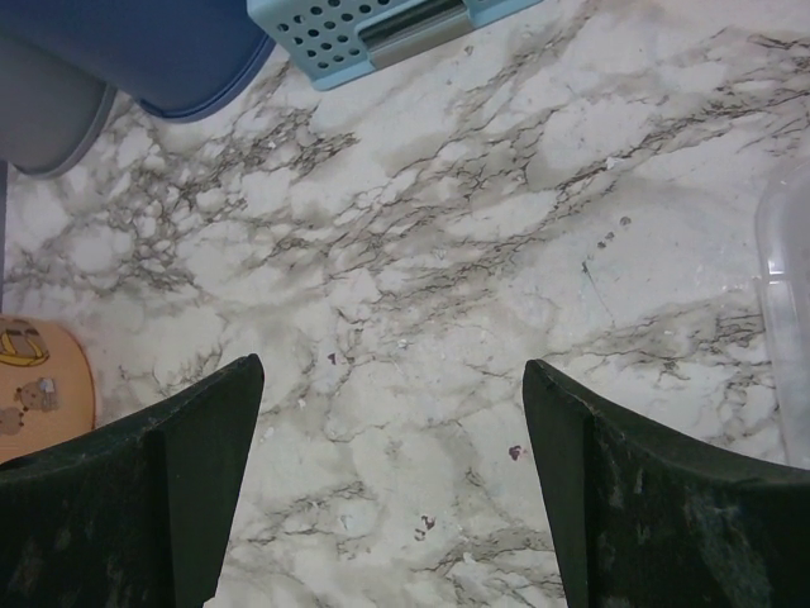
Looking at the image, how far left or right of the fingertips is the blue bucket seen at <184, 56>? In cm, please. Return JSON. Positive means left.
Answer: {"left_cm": 17.9}
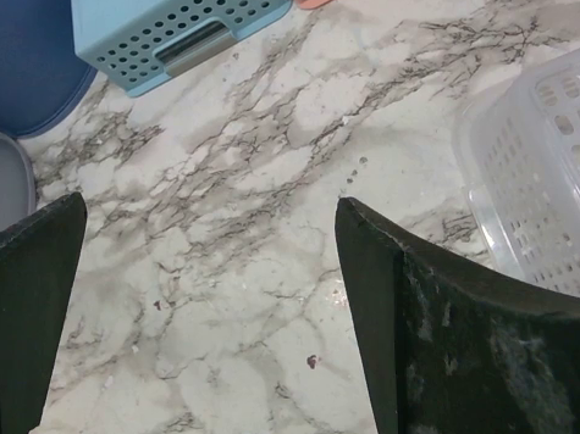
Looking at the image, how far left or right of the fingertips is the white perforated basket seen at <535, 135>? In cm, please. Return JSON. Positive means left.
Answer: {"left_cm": -15.4}
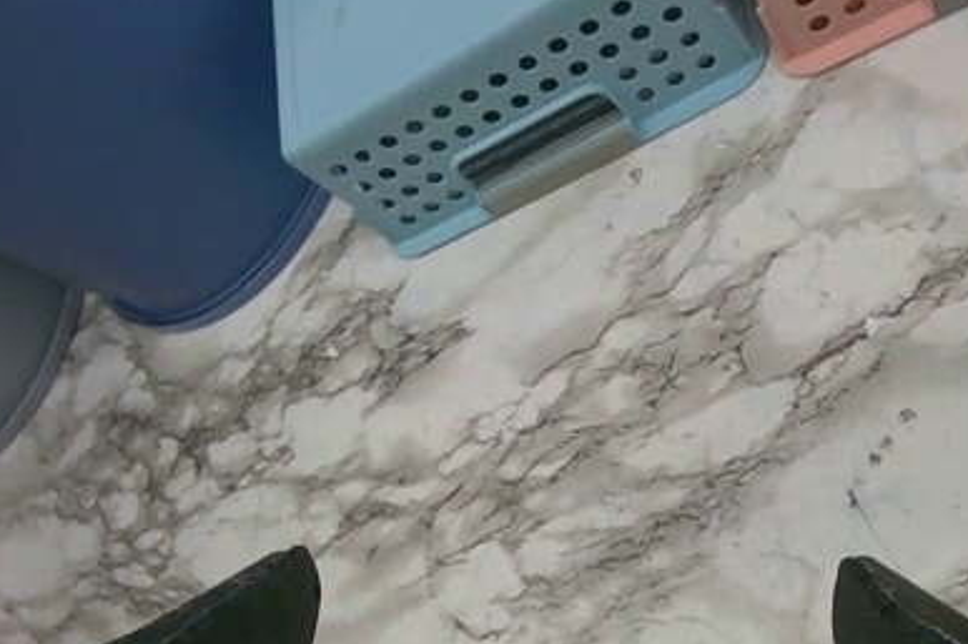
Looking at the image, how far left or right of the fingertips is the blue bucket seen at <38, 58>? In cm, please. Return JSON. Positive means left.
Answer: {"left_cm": 23.4}
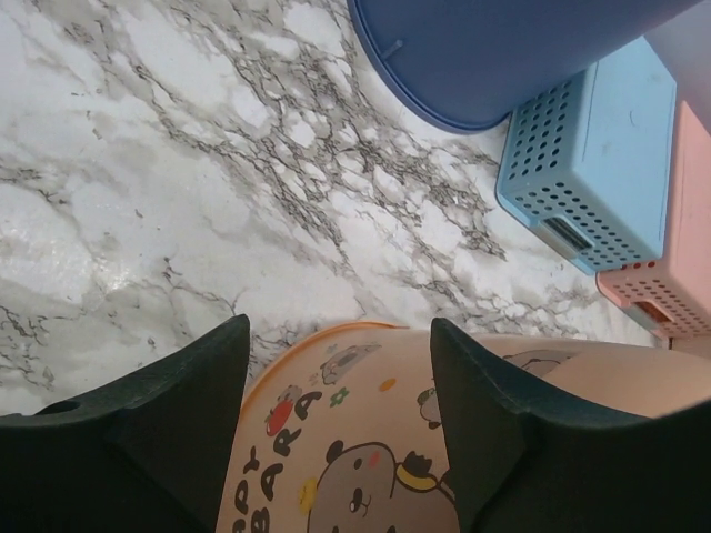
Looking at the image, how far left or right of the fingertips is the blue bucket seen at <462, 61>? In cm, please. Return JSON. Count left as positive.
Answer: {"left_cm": -9.4}
